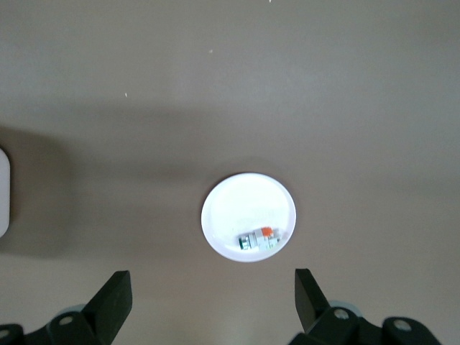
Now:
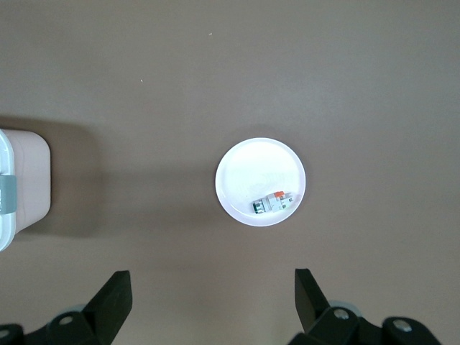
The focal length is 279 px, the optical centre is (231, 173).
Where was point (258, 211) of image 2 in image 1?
[244, 247]
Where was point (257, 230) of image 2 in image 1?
[242, 265]
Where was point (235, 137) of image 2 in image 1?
[227, 168]
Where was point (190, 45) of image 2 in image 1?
[186, 61]
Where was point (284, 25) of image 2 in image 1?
[294, 53]
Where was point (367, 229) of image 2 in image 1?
[348, 268]
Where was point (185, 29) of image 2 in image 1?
[181, 41]
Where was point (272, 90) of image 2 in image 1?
[272, 123]
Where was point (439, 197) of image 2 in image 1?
[420, 243]
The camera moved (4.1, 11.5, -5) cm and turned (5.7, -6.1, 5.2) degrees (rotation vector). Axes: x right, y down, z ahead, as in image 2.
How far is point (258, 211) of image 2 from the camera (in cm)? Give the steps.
Same point in image 1: (244, 247)
Lens distortion: small
Corrected for the turn = (244, 247) rotated by (-5.7, 6.1, -5.2) degrees = (283, 276)
Shift in y = 276 - 211 = 65 px
Pixels from centre = 276 - 173 = 103 px
Depth = (focal length × move down - pixels from centre × move ahead) / shift = (279 × 11.5 - 103 × (-5)) / 65 = (3208.5 - (-515)) / 65 = 3723.5 / 65 = 57.3 cm
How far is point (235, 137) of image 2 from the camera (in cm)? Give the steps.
Same point in image 1: (227, 168)
Lens distortion: small
Corrected for the turn = (227, 168) rotated by (-5.7, 6.1, -5.2) degrees = (258, 195)
Shift in y = 195 - 137 = 58 px
Pixels from centre = 195 - 173 = 22 px
Depth = (focal length × move down - pixels from centre × move ahead) / shift = (279 × 11.5 - 22 × (-5)) / 58 = (3208.5 - (-110)) / 58 = 3318.5 / 58 = 57.2 cm
